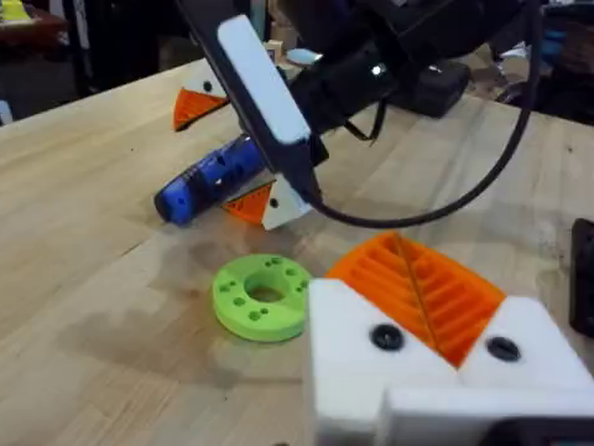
Between the blue screwdriver at [208, 180] and the bright green holed disc at [262, 295], which is at greater depth?

The blue screwdriver is deeper.

What's the range from the camera to the point at [366, 183]?

I'd estimate 57.8 cm.

How far are the blue screwdriver at [208, 180] and the bright green holed disc at [262, 295] from each other?

My estimate is 15.2 cm.

How far away from the viewer does the point at [57, 180] sit?

About 50.3 cm from the camera.

Along the viewing direction, how far away is the point at [582, 100]?

Maybe 169.4 cm.

